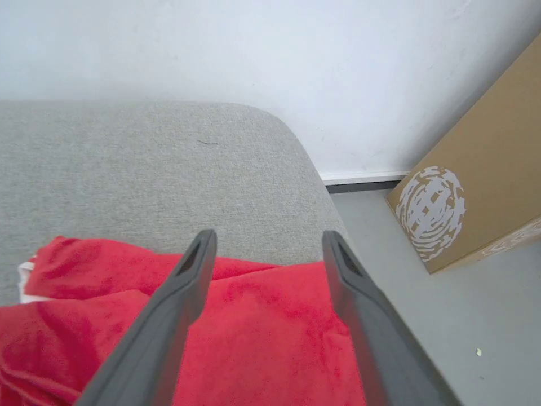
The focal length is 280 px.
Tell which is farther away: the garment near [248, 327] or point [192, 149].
That's point [192, 149].
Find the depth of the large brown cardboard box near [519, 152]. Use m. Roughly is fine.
It's 0.47 metres away.
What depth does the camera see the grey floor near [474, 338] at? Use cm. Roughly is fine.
Roughly 63 centimetres.
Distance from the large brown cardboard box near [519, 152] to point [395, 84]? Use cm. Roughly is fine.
Roughly 24 centimetres.
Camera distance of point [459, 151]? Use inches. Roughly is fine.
23 inches, roughly.
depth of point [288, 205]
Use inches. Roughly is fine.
11 inches.
